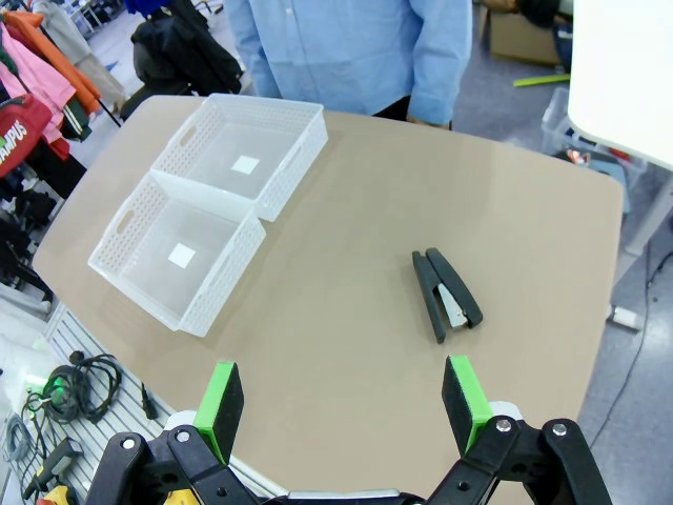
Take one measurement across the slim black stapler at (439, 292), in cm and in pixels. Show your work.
Physical size ≈ 5.3 cm
Endpoints: (423, 298), (463, 284)
Size in the image = √((463 − 423)² + (298 − 284)²) = 42 px
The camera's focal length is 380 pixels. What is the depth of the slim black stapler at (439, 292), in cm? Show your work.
Depth = focal length × physical size / size in the image = 380 × 5.3 / 42 = 48.0 cm
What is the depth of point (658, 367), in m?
1.036
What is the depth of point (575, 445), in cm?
7.9
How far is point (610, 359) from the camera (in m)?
1.127
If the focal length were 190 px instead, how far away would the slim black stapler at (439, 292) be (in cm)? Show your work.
Depth = focal length × physical size / size in the image = 190 × 5.3 / 42 = 24.0 cm
